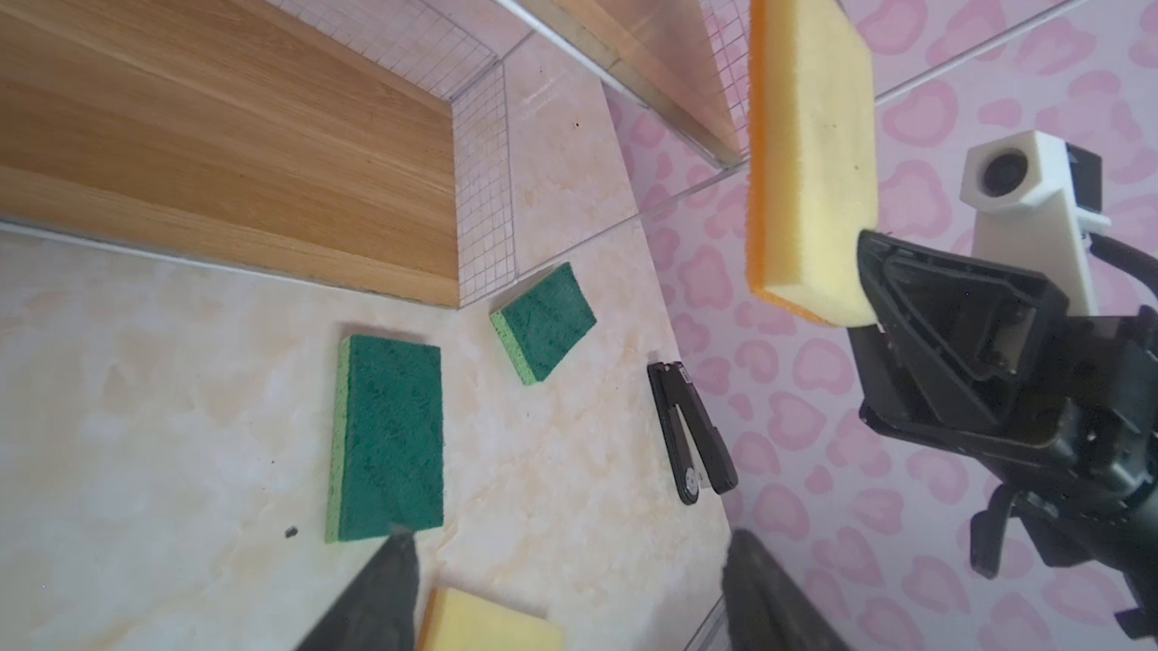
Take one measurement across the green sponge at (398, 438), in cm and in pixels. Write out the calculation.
Physical size ≈ 7.0 cm
Endpoints: (333, 438), (442, 438)
Size in pixels = 442 - 333 = 109 px
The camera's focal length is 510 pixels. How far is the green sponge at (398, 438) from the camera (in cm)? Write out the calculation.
Depth = focal length * physical size / size in pixels = 510 * 7.0 / 109 = 32.8 cm
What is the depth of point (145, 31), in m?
0.297
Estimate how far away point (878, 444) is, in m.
0.616
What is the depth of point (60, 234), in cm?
24.7
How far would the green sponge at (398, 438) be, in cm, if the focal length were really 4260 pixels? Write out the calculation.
Depth = focal length * physical size / size in pixels = 4260 * 7.0 / 109 = 273.6 cm
